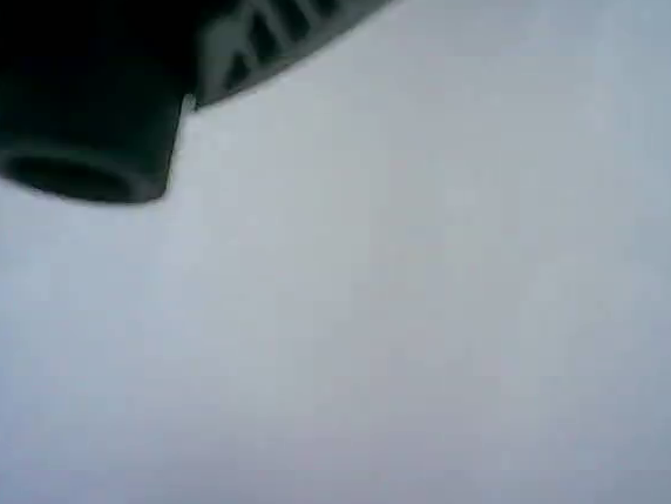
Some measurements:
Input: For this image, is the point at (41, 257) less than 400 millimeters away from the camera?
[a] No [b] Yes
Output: b
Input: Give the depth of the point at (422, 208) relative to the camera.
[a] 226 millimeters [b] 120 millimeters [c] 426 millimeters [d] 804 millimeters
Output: a
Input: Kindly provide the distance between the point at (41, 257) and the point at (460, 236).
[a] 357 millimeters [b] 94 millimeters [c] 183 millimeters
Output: c
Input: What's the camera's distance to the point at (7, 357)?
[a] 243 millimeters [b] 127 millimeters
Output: a
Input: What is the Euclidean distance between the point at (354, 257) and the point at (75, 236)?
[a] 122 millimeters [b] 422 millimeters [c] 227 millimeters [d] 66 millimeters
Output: a
